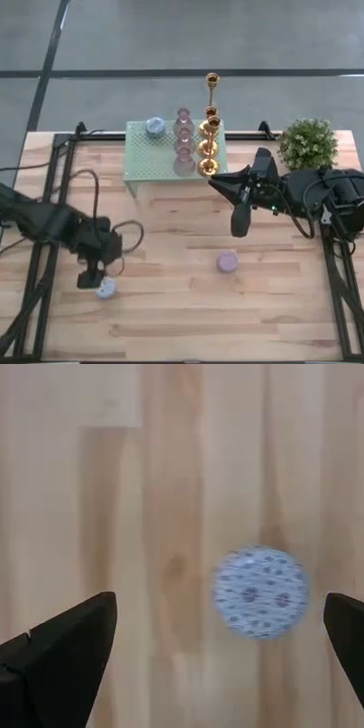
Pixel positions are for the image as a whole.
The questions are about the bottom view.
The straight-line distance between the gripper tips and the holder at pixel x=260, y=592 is 11.6 cm.
